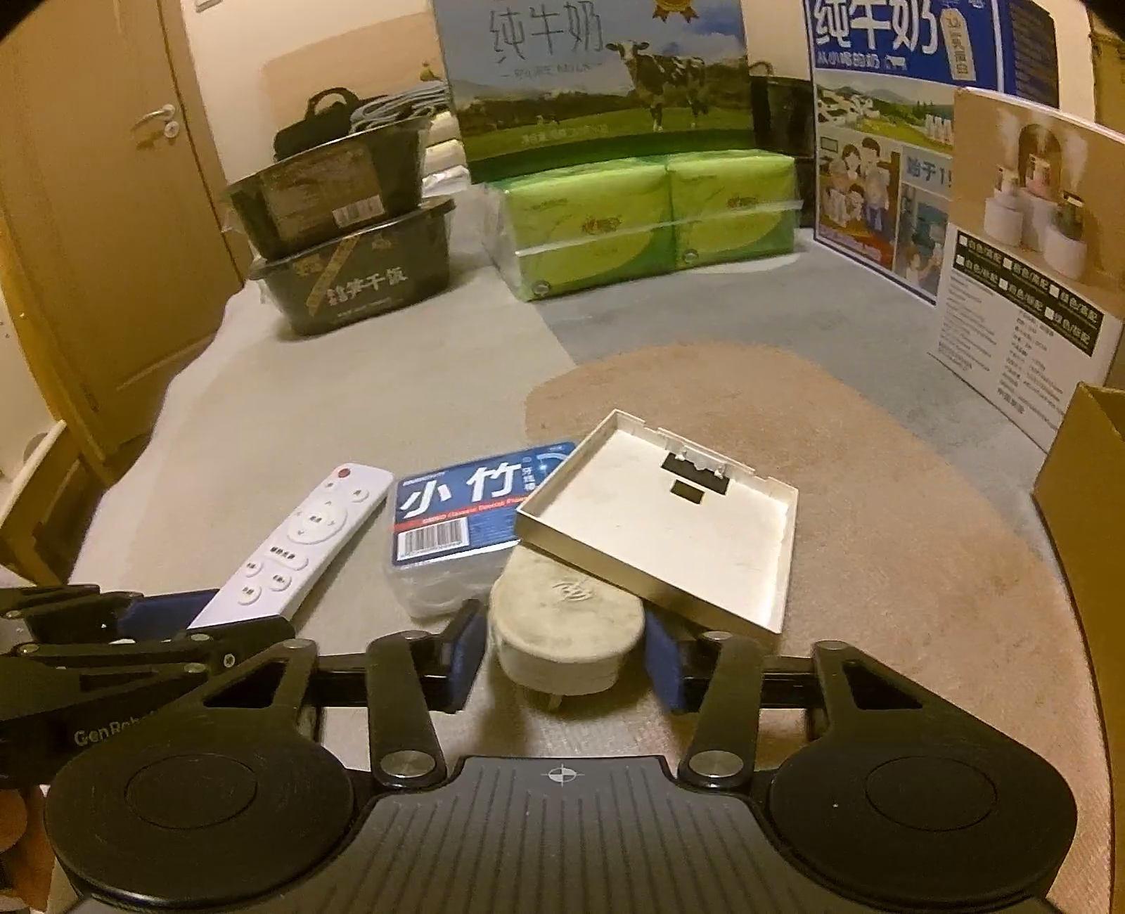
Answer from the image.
- Judging by the image, how wide do you think the cream plug adapter at 567,633 is?
- about 0.041 m
- How far back from the lens is the shallow tray at 669,528?
- about 0.175 m
